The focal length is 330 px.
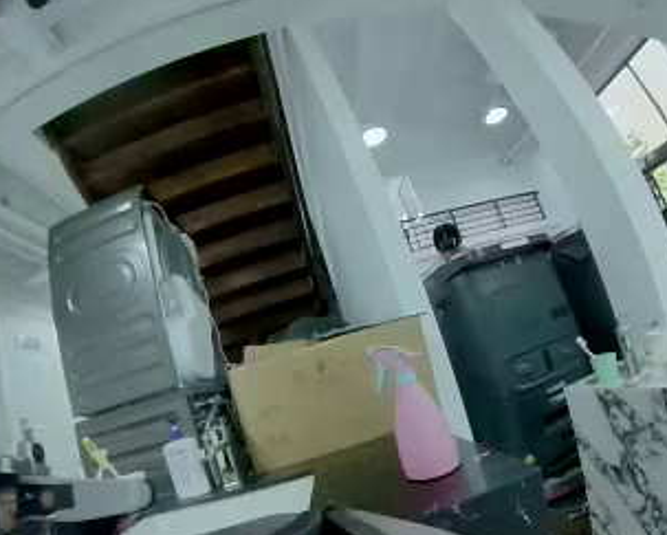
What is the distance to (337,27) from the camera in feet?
14.18

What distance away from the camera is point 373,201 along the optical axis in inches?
47.21

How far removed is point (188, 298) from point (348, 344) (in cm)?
79.6

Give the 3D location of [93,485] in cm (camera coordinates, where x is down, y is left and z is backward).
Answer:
(15.2, 18.0, -17.8)

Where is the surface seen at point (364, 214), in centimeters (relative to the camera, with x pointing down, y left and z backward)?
(-19.5, -11.2, -123.7)

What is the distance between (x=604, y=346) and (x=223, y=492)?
5.442ft

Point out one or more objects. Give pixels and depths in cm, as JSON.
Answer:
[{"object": "spray bottle", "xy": [419, 415], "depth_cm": 41.8}]

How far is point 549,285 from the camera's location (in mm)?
1239

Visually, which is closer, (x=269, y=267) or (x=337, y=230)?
(x=337, y=230)

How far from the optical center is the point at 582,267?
138.3cm

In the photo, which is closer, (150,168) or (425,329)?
(425,329)

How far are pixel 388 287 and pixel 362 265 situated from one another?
1.148 feet

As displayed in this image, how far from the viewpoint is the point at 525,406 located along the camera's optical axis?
3.452 ft

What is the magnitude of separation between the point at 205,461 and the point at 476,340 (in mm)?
1011

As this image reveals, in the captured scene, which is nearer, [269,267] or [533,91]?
[533,91]

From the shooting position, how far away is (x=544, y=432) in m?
1.01

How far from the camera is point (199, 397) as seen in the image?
1092 millimetres

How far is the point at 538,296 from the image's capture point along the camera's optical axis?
1209 millimetres
